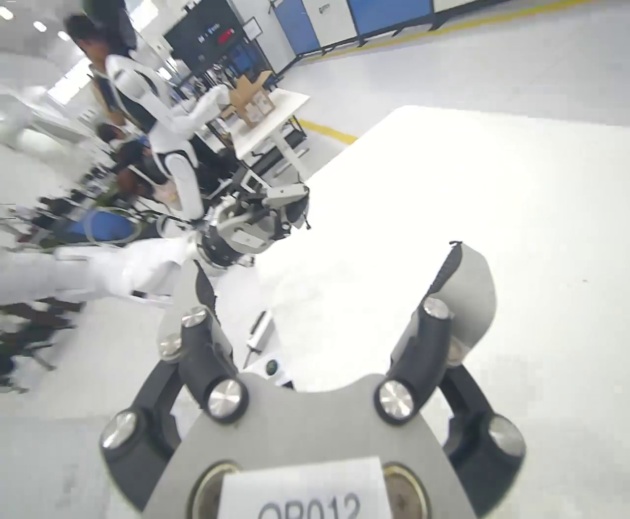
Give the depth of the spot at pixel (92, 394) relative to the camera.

1.929 meters

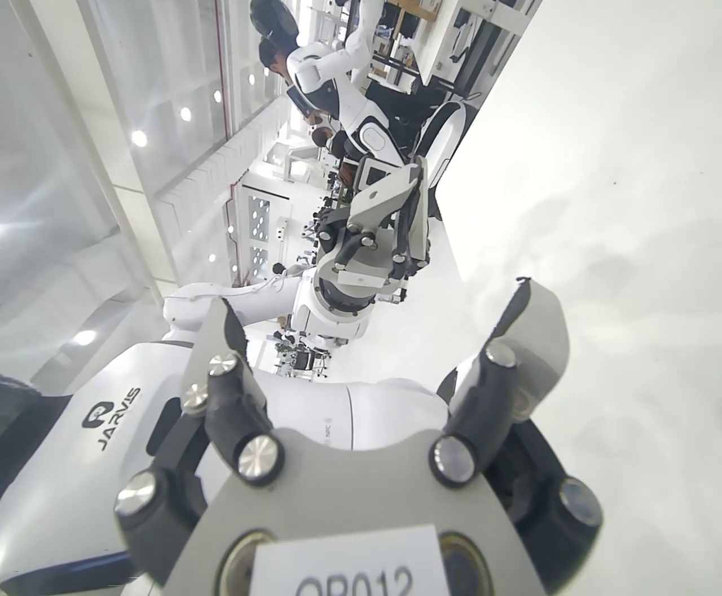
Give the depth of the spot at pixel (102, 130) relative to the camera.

3.009 meters

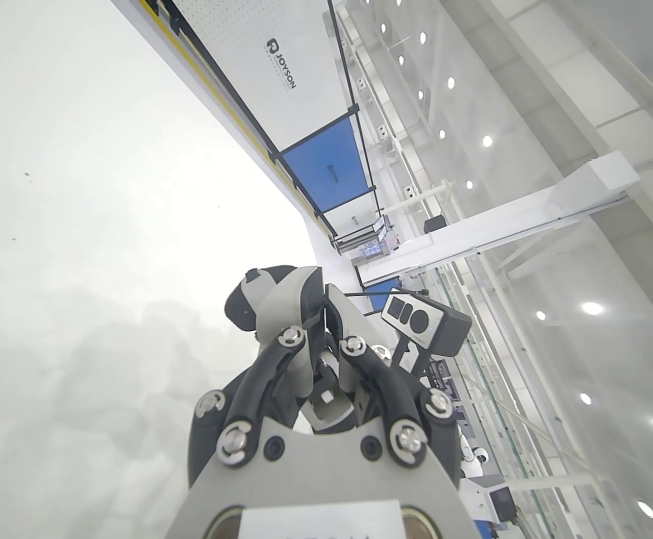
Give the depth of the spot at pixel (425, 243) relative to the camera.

3.954 meters

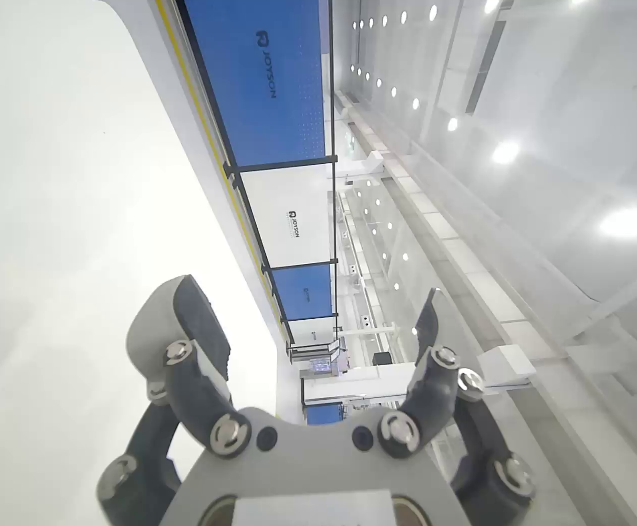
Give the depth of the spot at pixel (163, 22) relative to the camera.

1.435 meters

